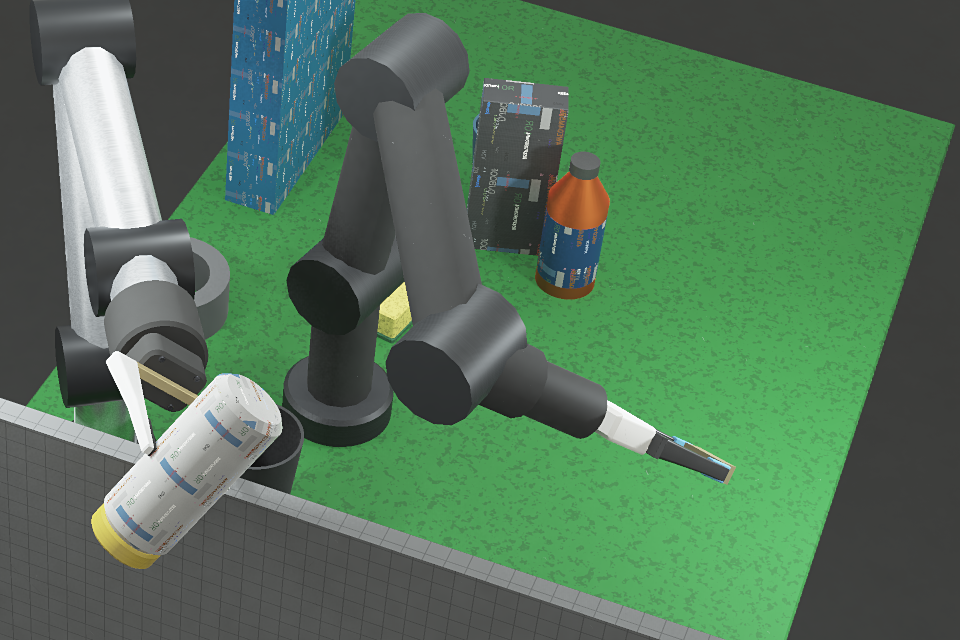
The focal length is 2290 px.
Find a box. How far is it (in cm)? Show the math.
Position in the image: (515, 163)
Edge pixels: (473, 161), (557, 172)
Apparent size = √((557 − 473)² + (172 − 161)²) = 85 px
True size ≈ 8.6 cm
Distance = focal length × true size / apparent size = 2290 × 8.6 / 85 = 231.7 cm
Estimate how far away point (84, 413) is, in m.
2.024
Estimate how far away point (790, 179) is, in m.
2.561
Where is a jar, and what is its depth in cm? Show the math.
Position in the image: (187, 470)
Edge pixels: (108, 552), (262, 390)
Apparent size = √((262 − 108)² + (552 − 390)²) = 224 px
True size ≈ 16.2 cm
Distance = focal length × true size / apparent size = 2290 × 16.2 / 224 = 165.6 cm
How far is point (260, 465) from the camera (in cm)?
207.5
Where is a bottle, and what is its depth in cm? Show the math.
Position in the image: (573, 230)
Edge pixels: (544, 220), (604, 230)
Apparent size = √((604 − 544)² + (230 − 220)²) = 61 px
True size ≈ 6.2 cm
Distance = focal length × true size / apparent size = 2290 × 6.2 / 61 = 232.8 cm
